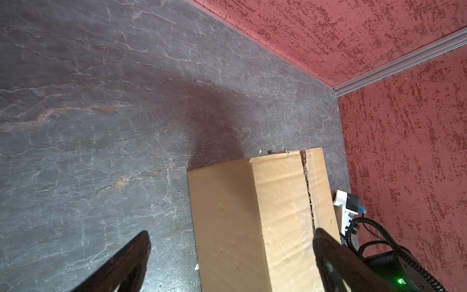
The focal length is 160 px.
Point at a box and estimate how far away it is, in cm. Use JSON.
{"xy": [256, 221], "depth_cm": 14.8}
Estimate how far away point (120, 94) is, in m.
0.245
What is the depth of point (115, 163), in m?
0.227
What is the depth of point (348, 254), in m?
0.073
